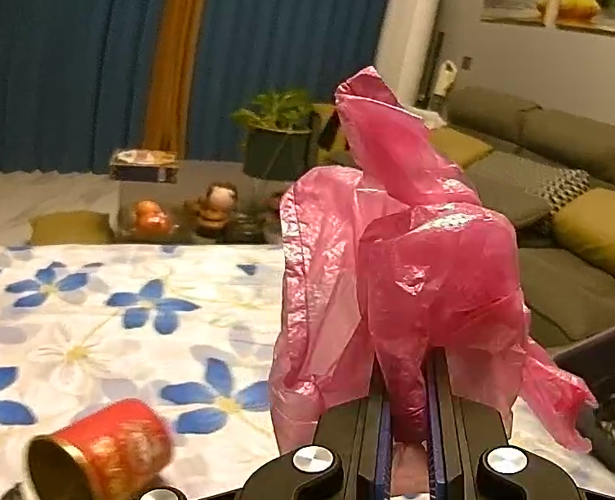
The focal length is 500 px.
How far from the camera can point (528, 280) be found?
141.7 centimetres

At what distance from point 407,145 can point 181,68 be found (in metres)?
3.24

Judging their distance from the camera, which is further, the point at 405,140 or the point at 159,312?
the point at 159,312

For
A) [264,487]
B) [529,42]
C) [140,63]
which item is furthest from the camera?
[140,63]

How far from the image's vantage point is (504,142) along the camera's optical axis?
8.240 ft

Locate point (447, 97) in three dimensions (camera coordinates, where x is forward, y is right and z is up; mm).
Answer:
(3148, 914, 1032)

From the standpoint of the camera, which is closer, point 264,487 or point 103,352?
point 264,487

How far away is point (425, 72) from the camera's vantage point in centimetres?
341.8

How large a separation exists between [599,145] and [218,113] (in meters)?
2.35

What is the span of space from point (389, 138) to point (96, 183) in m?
3.09

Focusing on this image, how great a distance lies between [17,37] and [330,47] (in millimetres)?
2162

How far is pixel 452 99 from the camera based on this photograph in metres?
2.97

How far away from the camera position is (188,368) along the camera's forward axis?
42.3 cm

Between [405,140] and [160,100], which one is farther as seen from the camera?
[160,100]

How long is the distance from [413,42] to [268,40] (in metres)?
0.99

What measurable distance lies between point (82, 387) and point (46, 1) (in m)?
3.09

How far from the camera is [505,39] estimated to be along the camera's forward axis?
2738 mm

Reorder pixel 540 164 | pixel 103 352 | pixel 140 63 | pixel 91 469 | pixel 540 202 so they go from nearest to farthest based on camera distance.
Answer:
pixel 91 469, pixel 103 352, pixel 540 202, pixel 540 164, pixel 140 63

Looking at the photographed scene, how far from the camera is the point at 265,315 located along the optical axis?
0.53 meters

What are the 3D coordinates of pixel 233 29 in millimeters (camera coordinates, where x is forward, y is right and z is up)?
(3038, -539, 1431)

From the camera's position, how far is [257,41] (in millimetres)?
3127

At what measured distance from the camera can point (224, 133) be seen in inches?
129.57

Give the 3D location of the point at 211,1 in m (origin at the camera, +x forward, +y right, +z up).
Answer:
(2.918, -0.684, 1.585)
